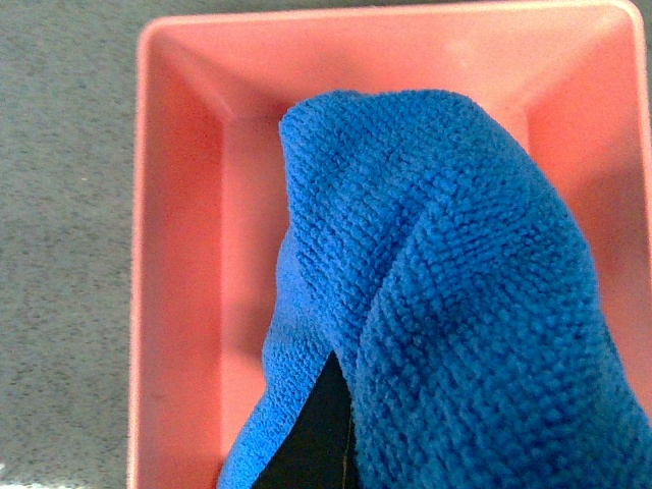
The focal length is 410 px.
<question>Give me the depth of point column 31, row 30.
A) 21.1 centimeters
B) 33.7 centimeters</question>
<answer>B)</answer>
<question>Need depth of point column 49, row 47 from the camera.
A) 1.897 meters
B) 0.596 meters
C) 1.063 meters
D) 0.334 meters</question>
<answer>D)</answer>
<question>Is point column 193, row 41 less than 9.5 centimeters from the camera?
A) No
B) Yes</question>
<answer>A)</answer>
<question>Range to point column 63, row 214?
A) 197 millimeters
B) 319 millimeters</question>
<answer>B)</answer>
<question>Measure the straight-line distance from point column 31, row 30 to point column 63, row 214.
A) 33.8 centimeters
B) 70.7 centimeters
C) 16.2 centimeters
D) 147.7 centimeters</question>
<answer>C)</answer>
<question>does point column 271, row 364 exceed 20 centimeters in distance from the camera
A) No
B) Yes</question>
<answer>A)</answer>
